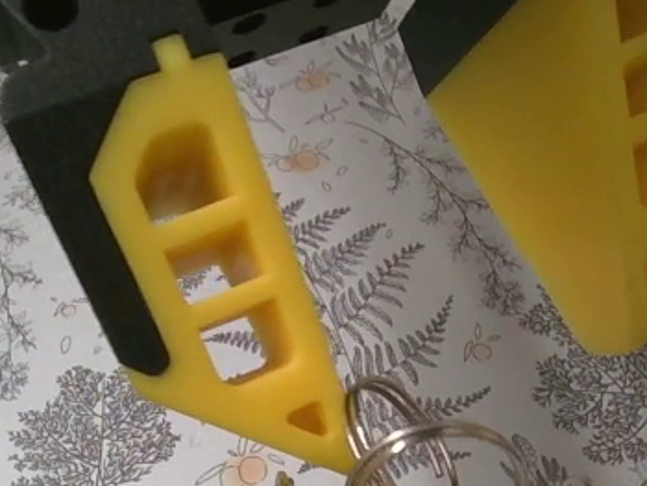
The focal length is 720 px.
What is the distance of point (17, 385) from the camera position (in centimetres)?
27.2

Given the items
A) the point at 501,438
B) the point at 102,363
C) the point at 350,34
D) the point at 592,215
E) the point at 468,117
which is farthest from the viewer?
the point at 350,34

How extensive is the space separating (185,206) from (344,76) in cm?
29.4

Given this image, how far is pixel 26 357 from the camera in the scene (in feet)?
0.919

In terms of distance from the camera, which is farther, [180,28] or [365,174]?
[365,174]

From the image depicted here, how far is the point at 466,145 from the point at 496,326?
16.0 centimetres

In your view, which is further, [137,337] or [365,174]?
[365,174]

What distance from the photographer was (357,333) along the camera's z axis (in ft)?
0.945

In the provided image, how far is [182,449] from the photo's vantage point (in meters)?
0.256

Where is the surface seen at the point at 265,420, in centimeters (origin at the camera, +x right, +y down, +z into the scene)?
(-0.8, 2.4, 9.5)

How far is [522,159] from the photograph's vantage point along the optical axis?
129 mm

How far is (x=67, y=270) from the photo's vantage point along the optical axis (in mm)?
307

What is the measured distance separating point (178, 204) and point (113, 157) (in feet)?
0.069

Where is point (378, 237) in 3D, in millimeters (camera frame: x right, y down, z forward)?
(23, -2, 319)

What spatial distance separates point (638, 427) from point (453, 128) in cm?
17.1

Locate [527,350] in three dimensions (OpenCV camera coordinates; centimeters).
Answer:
(7.9, 4.2, 28.3)

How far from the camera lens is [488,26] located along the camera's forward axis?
126 mm

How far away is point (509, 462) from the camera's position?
0.248 meters

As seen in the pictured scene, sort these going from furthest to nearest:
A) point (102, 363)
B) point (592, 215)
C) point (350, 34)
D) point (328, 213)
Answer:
point (350, 34) > point (328, 213) > point (102, 363) > point (592, 215)

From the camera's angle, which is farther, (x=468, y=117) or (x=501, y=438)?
(x=501, y=438)

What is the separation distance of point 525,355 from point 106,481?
165 millimetres

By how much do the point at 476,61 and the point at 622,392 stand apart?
185 mm

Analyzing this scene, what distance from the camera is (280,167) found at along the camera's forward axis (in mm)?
346
